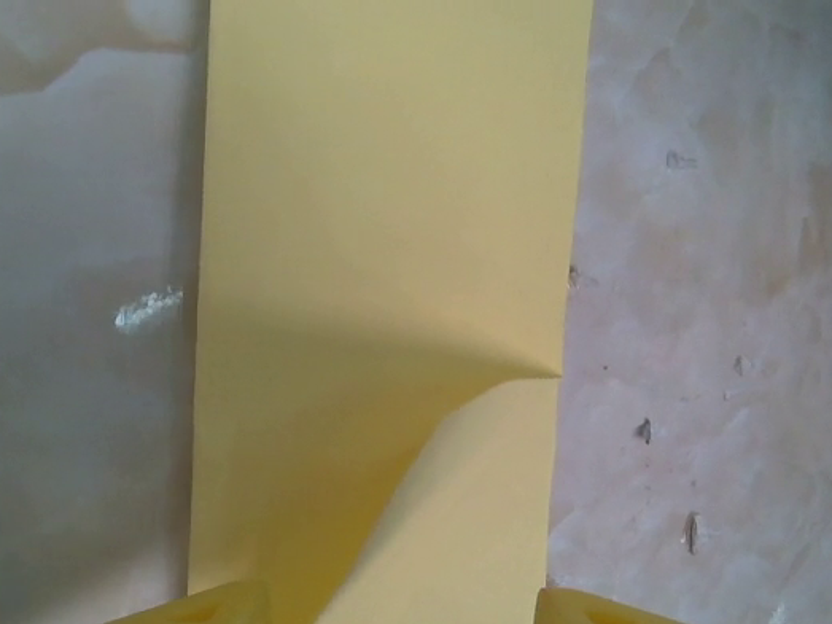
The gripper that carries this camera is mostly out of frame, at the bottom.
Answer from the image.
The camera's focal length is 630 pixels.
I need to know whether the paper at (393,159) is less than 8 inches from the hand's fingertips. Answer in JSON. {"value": true}
